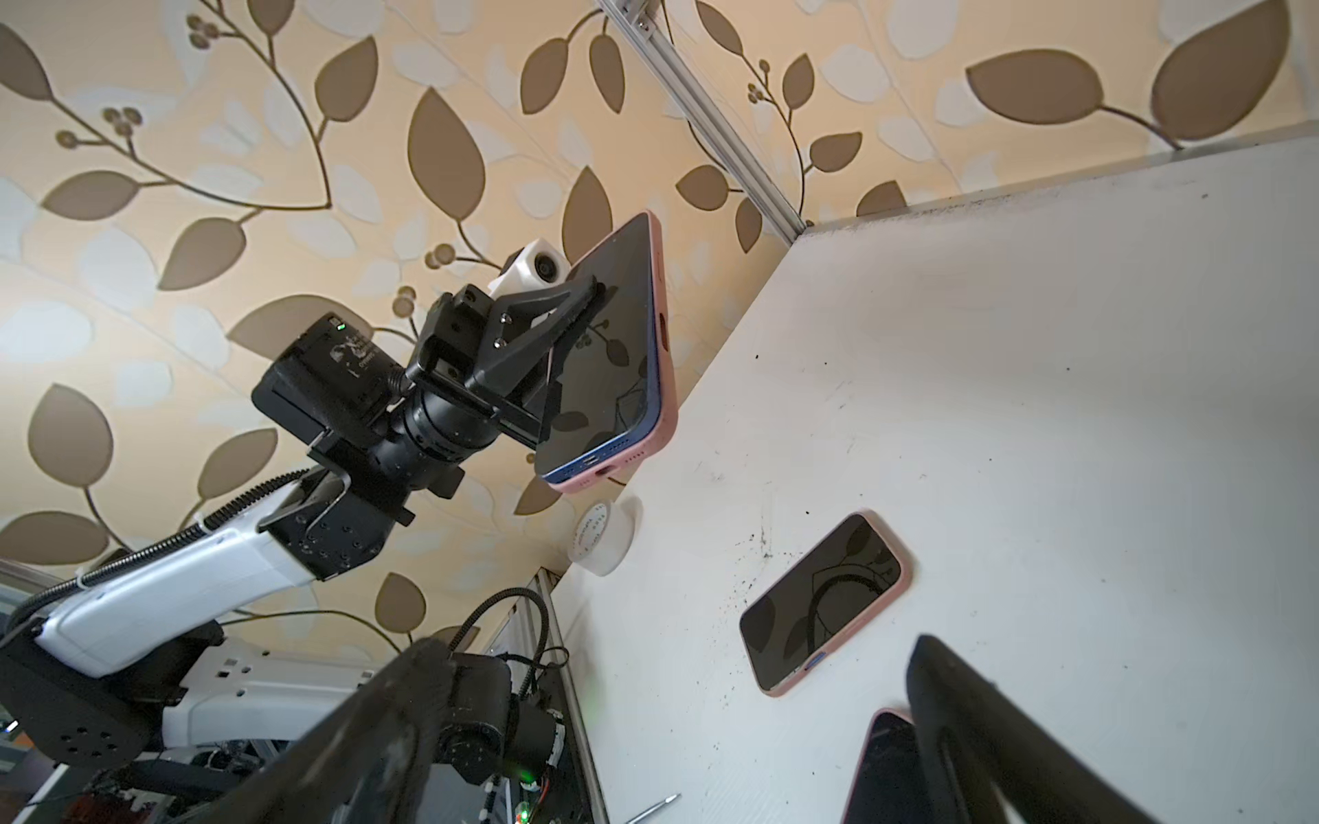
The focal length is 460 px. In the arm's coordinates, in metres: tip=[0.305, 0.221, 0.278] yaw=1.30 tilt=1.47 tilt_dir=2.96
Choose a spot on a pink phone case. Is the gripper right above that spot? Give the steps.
Pink phone case: pixel (886, 599)
Where the gripper would land: below the image
Error right in the image ≈ -0.026 m
Error up in the image ≈ 0.152 m
Image right, in the arm's axes = (cos(yaw), sin(yaw)) = (cos(1.30), sin(1.30)) = (0.267, 0.964)
Image up, in the arm's axes = (-sin(yaw), cos(yaw)) = (-0.964, 0.267)
Move = error right · image right + error up · image up = -0.026 · (0.267, 0.964) + 0.152 · (-0.964, 0.267) = (-0.153, 0.016) m
Target = tip + move = (0.305, 0.221) + (-0.153, 0.016) = (0.152, 0.237) m
Distance to move = √((-0.153)² + 0.016²) = 0.154 m
Lined up (within 0.02 m)? 0.154 ≥ 0.02, so no
